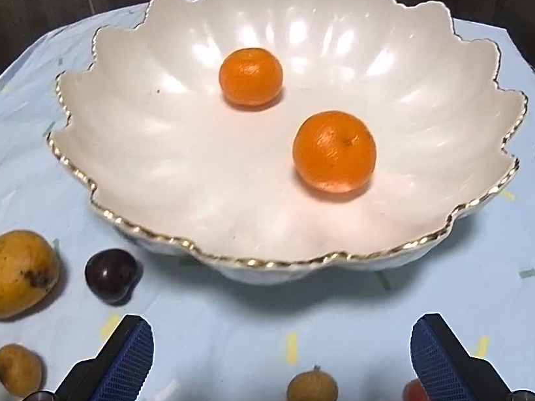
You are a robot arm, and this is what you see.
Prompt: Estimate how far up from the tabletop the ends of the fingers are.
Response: about 2.4 inches

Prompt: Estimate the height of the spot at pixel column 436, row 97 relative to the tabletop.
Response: about 0.9 inches

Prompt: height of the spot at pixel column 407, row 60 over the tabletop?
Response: about 1.2 inches

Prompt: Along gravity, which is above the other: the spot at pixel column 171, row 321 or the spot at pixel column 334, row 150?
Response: the spot at pixel column 334, row 150

